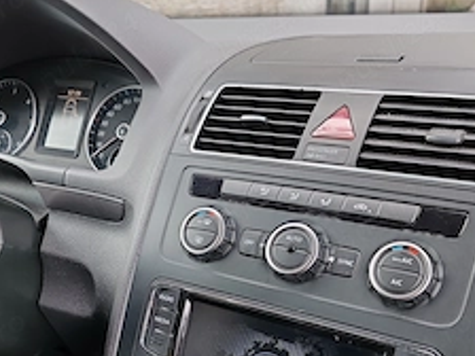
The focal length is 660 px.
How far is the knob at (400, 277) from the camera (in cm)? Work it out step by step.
Opposite edges: (367, 273), (442, 273)
Real size ~ 4.5 cm
Size in the image = 442 - 367 = 75 px
Depth = focal length * real size / size in the image = 660 * 4.5 / 75 = 39.6 cm
